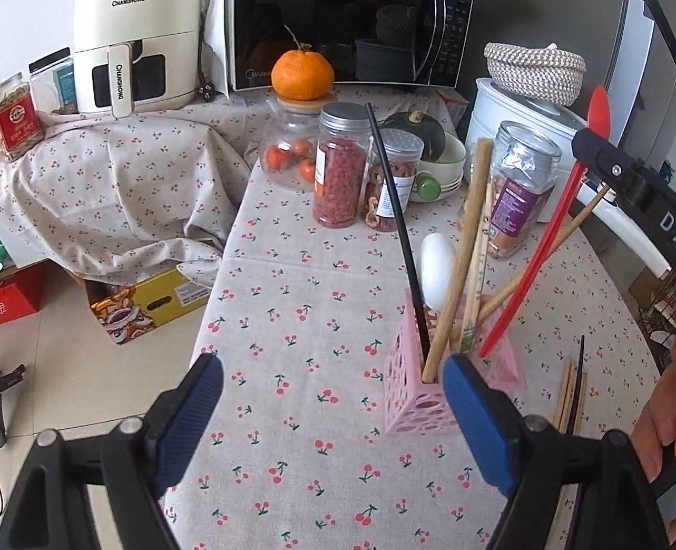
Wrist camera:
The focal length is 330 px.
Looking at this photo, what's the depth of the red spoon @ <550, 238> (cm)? Somewhere near 15.6 cm.
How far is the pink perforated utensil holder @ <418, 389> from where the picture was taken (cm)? Roughly 16.7 cm from the viewpoint.
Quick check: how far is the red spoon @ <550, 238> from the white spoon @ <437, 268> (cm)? 7.7 cm
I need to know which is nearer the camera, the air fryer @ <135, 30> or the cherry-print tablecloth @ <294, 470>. the cherry-print tablecloth
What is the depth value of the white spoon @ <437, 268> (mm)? Looks like 205 mm.
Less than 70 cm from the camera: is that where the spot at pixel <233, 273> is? Yes.
